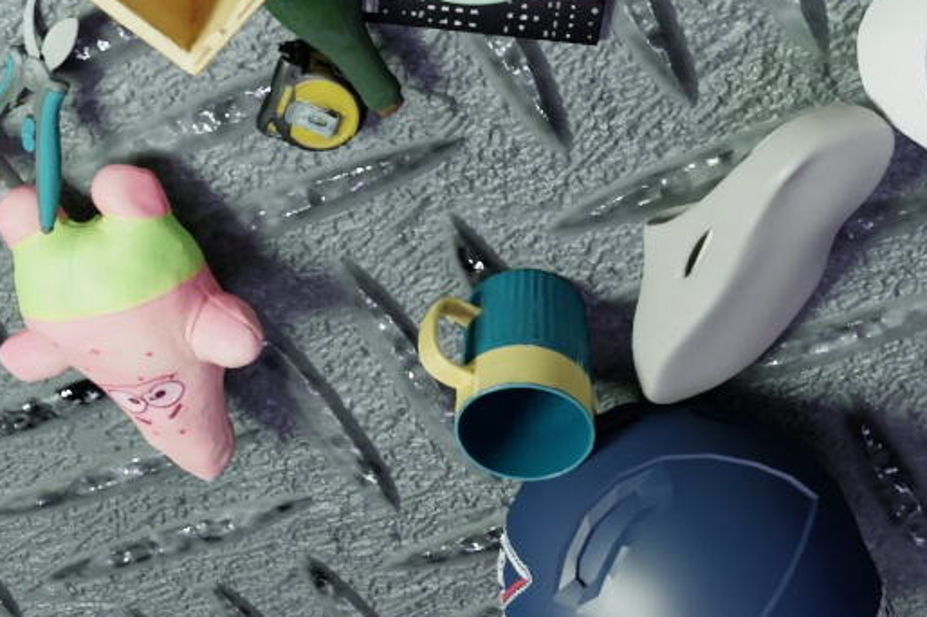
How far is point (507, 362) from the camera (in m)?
0.977
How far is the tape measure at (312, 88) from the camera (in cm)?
96.6
